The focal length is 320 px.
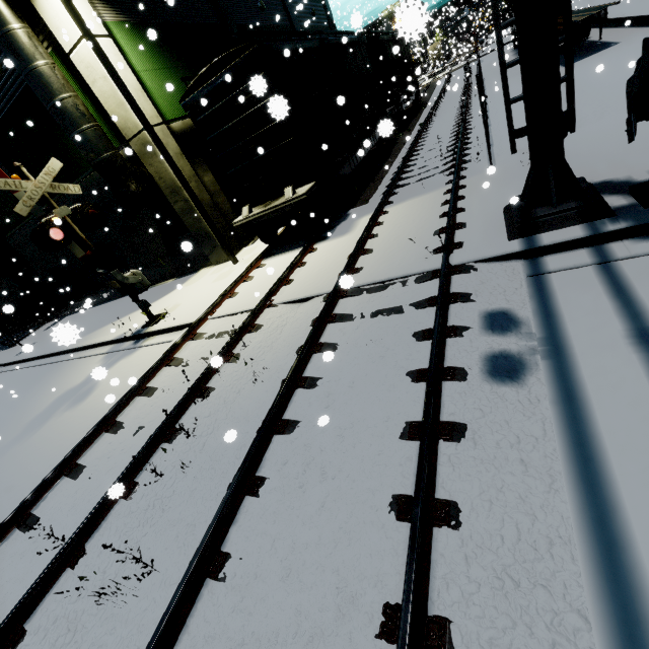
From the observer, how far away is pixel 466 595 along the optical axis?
7.43ft

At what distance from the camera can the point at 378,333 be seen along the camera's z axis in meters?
5.05

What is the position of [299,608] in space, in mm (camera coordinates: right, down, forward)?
(-201, 2303, 2627)

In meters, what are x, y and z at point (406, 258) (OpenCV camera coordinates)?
(1.63, -1.32, 6.47)

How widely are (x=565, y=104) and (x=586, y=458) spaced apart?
13165 millimetres

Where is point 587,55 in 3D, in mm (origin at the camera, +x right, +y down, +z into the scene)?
(13279, -13586, 16375)

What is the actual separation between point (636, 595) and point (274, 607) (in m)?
2.57

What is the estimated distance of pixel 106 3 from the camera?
10.2 m

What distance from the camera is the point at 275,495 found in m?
3.57

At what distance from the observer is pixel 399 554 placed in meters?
2.61

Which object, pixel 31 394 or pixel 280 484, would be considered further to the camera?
pixel 31 394

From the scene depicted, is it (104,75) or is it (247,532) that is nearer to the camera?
(247,532)

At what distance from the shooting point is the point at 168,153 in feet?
33.4

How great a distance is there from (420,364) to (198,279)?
10.9 meters

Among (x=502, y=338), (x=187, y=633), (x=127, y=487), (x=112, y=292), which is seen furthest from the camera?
(x=112, y=292)

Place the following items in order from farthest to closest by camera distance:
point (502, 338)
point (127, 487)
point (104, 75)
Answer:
point (104, 75)
point (127, 487)
point (502, 338)

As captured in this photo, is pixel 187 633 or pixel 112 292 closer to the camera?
pixel 187 633

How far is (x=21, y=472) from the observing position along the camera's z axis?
7035 mm

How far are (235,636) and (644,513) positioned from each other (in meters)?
3.28

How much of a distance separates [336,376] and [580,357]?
2867mm

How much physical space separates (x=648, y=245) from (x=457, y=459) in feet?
12.9

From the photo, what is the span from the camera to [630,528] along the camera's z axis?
7.51 ft

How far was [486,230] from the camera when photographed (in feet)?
19.5
